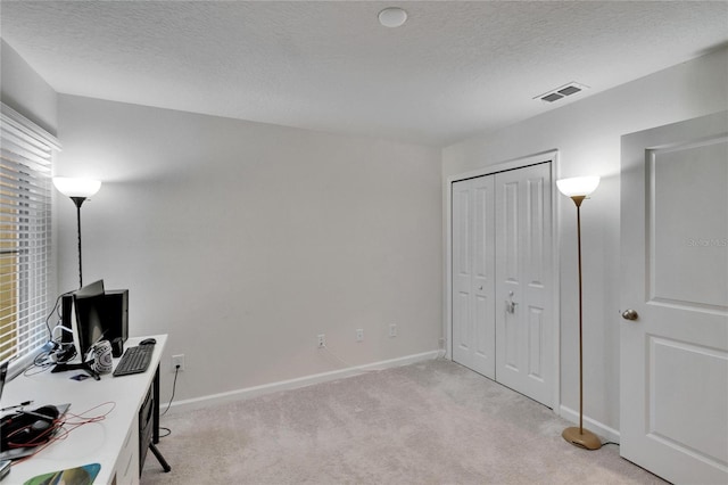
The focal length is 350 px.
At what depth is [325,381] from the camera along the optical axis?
11.1ft

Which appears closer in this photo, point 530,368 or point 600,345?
point 600,345

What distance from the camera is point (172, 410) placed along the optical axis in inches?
109

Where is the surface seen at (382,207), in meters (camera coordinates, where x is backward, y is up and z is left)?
(-3.69, 0.36, -0.20)

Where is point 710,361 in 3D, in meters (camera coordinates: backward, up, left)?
(-1.84, -0.62, -1.80)

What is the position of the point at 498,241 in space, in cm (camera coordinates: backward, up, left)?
(-332, 1, -126)

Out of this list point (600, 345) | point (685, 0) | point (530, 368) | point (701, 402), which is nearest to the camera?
point (685, 0)

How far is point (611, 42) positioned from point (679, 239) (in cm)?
114

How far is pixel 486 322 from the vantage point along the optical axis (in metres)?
3.48

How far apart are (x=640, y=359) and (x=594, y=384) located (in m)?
0.50

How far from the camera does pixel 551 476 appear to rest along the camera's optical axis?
204 cm

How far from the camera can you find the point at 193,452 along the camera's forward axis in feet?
7.47

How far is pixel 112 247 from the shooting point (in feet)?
8.58

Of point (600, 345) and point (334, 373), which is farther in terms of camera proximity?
point (334, 373)

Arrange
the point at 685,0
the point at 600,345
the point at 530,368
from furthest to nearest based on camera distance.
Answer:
the point at 530,368 > the point at 600,345 > the point at 685,0

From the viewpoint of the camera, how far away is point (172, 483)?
1997 mm

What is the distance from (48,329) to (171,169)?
1.35 metres

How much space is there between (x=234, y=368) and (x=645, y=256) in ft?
10.1

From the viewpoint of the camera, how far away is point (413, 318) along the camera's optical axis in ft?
12.7

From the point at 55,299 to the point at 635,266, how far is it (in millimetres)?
3788

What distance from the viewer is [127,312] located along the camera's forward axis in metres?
2.42

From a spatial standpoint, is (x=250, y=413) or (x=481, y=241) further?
(x=481, y=241)

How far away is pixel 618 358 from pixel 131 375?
2.93 metres
